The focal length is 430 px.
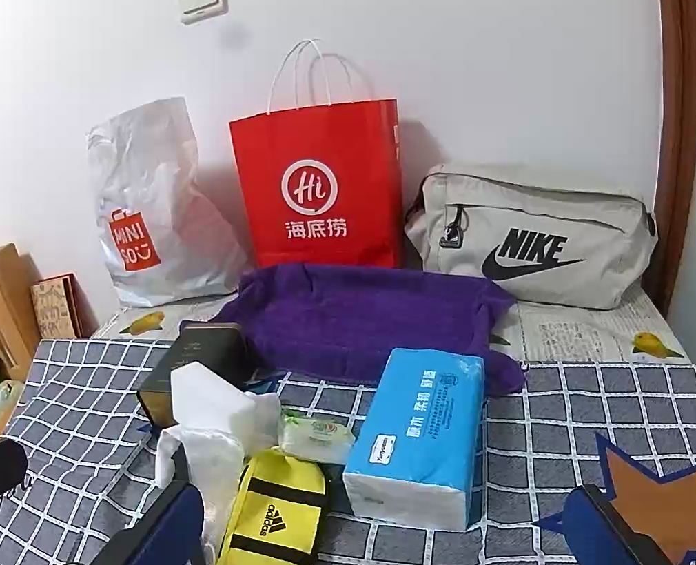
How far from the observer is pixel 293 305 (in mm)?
604

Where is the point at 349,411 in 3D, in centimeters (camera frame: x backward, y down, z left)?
(-40.2, 12.6, 0.0)

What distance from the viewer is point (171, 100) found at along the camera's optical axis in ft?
1.807

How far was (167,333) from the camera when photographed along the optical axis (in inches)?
23.24

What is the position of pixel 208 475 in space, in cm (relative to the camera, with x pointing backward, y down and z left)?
(-30.5, 15.1, 11.7)

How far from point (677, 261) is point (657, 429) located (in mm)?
460

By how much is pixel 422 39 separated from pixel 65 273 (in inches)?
36.51

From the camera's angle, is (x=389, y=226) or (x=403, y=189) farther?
(x=403, y=189)

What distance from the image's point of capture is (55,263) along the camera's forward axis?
88.6cm

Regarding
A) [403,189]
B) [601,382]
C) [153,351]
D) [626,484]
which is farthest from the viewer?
[403,189]

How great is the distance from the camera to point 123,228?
58.8 centimetres

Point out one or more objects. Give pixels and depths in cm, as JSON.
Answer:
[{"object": "blue tissue pack", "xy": [420, 435], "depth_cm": 28.7}]

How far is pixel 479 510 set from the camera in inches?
10.83

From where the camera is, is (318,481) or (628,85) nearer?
(318,481)

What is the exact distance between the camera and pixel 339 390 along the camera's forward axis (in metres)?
0.431

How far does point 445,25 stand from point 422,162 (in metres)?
0.244

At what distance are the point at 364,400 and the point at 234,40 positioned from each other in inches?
24.83

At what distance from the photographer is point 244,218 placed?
749 mm
